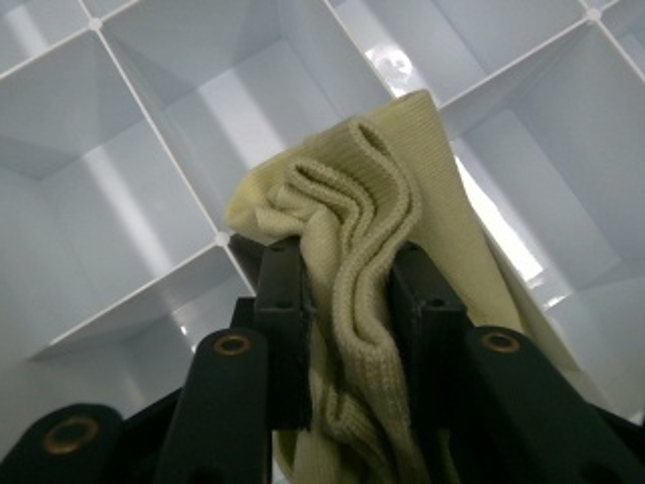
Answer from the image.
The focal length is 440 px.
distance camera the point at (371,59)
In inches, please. Estimated at 7.0 inches.
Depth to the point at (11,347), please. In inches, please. Approximately 4.2 inches.
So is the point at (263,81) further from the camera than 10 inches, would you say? no
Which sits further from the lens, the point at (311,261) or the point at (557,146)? I'd go with the point at (557,146).
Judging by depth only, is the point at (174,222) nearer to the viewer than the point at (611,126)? no
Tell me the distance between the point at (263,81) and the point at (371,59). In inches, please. It comes to 1.8 inches.
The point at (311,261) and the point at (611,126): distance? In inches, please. The distance is about 4.5 inches.
